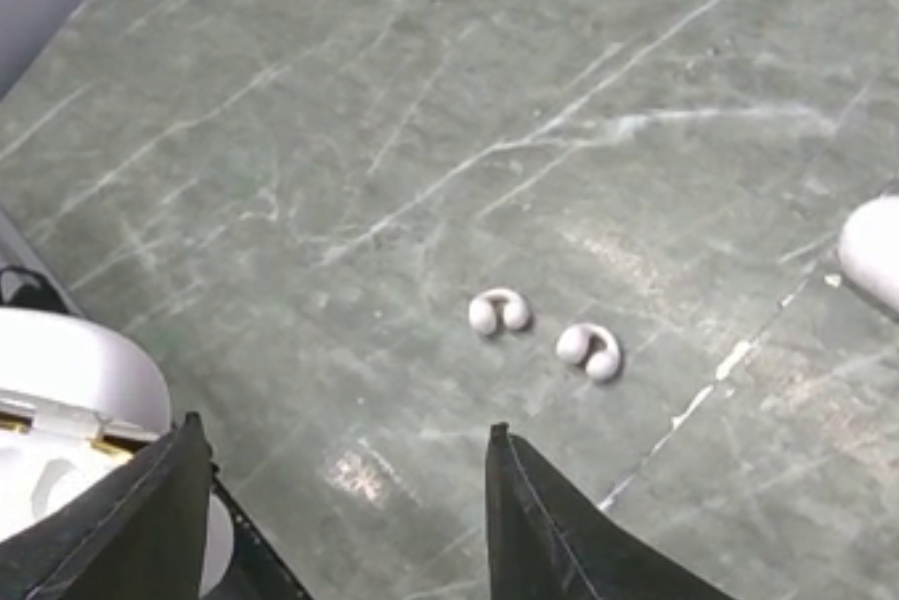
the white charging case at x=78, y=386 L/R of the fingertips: left
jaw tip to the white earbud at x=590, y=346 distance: 0.325 m
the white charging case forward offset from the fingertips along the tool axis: 0.006 m
